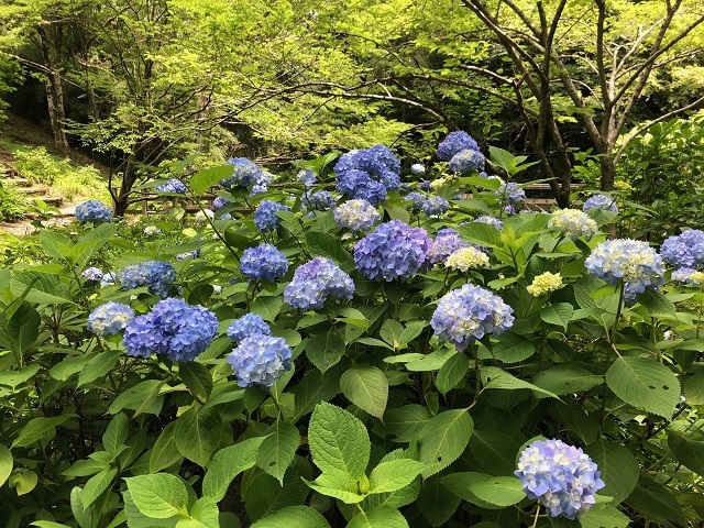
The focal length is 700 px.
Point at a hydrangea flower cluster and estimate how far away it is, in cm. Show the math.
Pixel: (172, 331)
Opposite edges: (124, 339), (217, 323)
Size in pixels = √((217 − 124)² + (339 − 323)²) = 94 px
True size ≈ 17.5 cm
Depth = focal length × true size ÷ size in pixels = 700 × 17.5 ÷ 94 = 130.3 cm
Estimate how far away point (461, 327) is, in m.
1.261
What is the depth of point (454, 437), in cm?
124.6
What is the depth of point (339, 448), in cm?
116.7
